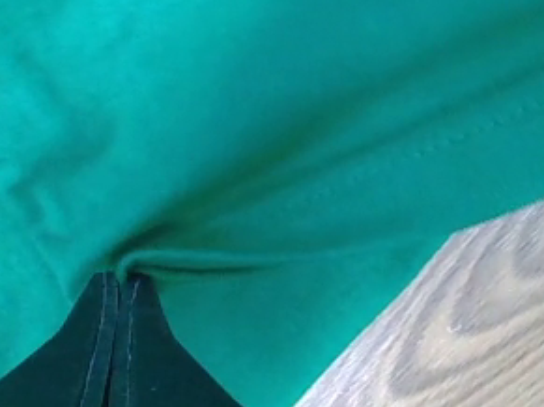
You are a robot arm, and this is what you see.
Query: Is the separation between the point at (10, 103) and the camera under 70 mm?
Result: No
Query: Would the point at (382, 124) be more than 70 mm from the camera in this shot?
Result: Yes
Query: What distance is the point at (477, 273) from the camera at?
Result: 181 mm
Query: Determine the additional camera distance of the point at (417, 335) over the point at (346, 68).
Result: 25 mm
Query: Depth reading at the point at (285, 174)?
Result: 160 mm
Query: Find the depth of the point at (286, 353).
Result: 171 mm
